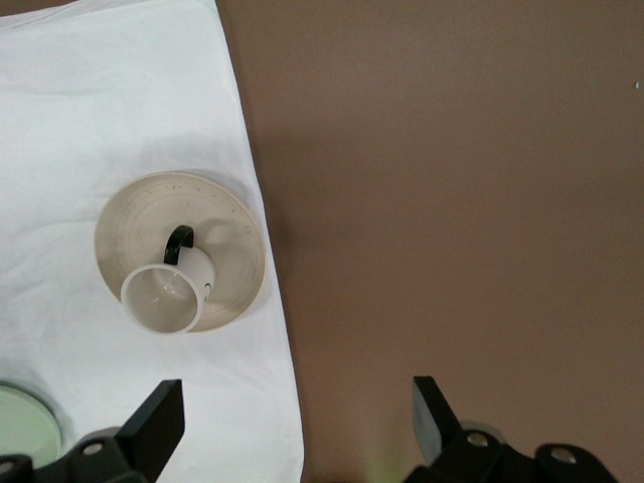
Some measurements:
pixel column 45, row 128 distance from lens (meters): 0.490
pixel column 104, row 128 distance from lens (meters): 0.489
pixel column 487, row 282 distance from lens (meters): 0.552
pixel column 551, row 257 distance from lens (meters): 0.538
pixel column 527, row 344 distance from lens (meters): 0.584
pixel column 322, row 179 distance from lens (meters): 0.509
